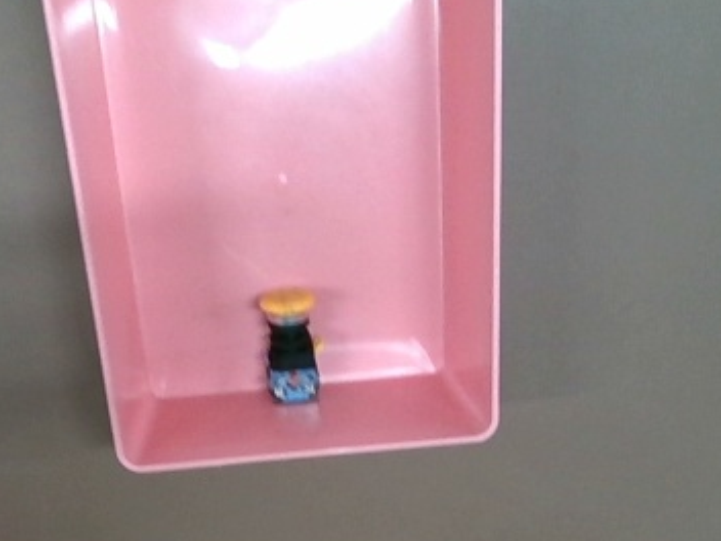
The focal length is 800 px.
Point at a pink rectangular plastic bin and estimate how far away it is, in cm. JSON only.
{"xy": [277, 48], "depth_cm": 51.0}
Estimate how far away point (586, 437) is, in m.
0.603
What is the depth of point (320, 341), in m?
0.577
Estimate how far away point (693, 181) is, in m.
0.537
